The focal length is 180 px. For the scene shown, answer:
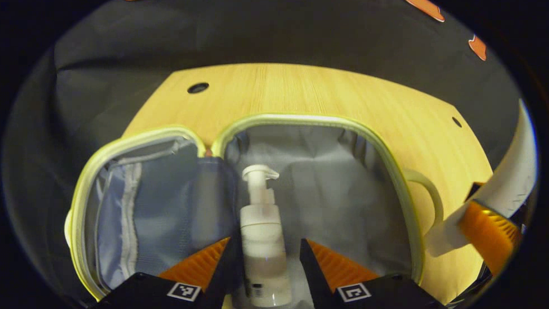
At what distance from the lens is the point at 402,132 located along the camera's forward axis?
13.55 inches

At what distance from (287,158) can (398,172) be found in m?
0.161

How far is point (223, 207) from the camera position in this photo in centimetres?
16.1

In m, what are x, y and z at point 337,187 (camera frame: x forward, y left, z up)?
(0.237, -0.089, -0.051)

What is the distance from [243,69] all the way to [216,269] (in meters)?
0.516

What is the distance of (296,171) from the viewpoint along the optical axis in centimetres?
25.6

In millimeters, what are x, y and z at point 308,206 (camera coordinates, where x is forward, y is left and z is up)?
(220, -45, -76)

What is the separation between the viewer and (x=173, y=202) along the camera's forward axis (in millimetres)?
183

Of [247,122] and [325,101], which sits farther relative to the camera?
[325,101]

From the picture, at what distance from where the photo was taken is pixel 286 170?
0.256m

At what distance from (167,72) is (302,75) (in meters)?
0.412

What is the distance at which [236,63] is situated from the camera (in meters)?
0.469

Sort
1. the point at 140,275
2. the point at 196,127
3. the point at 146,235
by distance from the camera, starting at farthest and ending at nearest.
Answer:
1. the point at 196,127
2. the point at 146,235
3. the point at 140,275

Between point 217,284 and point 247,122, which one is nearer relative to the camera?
point 217,284

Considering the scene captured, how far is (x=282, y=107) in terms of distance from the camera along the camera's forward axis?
0.366 m

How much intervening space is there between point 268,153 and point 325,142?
8.7 centimetres

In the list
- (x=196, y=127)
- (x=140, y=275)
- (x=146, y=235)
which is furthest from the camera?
(x=196, y=127)

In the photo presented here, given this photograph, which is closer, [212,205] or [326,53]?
[212,205]

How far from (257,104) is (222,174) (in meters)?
0.234

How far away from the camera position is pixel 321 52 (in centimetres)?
40.7

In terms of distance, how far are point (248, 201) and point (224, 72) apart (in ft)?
1.374

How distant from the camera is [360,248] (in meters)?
0.178

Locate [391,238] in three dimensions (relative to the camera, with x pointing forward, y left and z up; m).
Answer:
(0.167, -0.151, -0.115)
